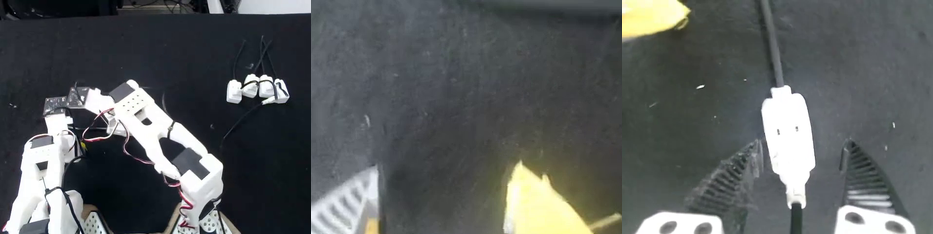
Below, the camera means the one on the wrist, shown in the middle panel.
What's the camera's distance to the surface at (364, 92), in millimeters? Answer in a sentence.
From where the picture was taken, the surface at (364, 92) is about 120 millimeters away.
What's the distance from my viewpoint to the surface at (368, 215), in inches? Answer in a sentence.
The surface at (368, 215) lies at roughly 4.0 inches from the camera.
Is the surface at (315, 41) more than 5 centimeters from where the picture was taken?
Yes.
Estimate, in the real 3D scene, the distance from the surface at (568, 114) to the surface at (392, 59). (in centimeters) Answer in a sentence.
The surface at (568, 114) and the surface at (392, 59) are 5.1 centimeters apart.
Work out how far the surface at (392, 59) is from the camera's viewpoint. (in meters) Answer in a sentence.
The estimated depth of the surface at (392, 59) from the camera is 0.118 meters.
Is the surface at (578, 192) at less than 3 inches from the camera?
No.
